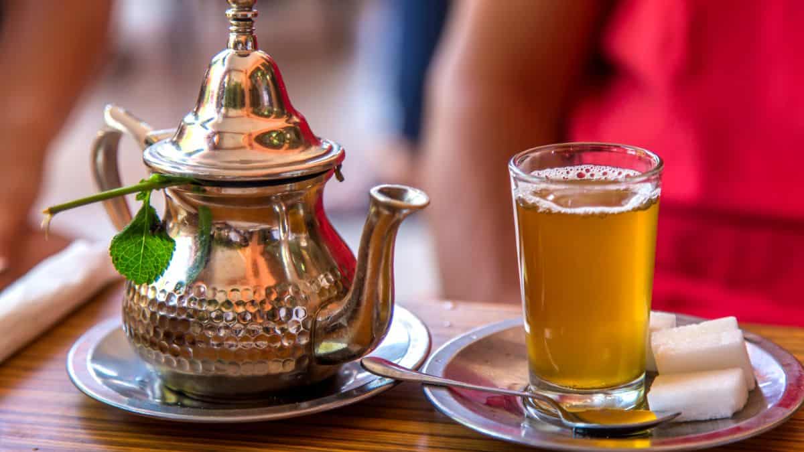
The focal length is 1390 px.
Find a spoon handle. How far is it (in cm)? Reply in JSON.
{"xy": [447, 382], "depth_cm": 49.1}
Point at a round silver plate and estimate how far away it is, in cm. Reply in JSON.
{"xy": [150, 399], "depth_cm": 50.1}
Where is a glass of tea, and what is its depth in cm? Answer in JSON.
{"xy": [586, 268], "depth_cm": 48.1}
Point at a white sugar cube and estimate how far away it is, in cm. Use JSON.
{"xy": [701, 351], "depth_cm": 49.3}
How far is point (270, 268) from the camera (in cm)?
48.8
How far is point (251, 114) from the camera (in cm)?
49.1
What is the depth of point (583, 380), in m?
0.493
